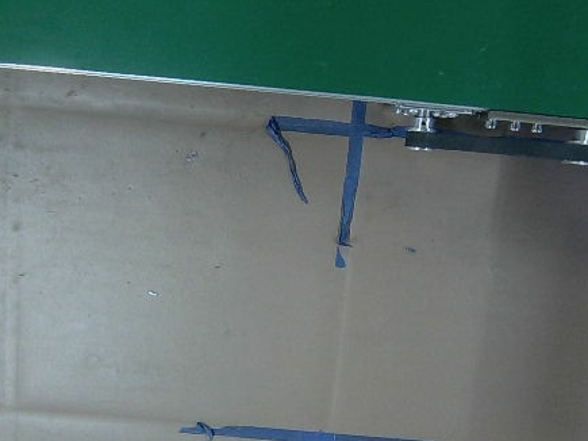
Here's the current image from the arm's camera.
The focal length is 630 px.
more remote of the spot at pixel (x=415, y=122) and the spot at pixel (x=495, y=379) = the spot at pixel (x=495, y=379)
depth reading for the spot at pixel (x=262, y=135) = 46.0 centimeters
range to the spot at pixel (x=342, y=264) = 47.1 centimeters
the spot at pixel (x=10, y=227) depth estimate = 46.9 centimeters
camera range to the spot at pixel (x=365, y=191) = 46.5 centimeters
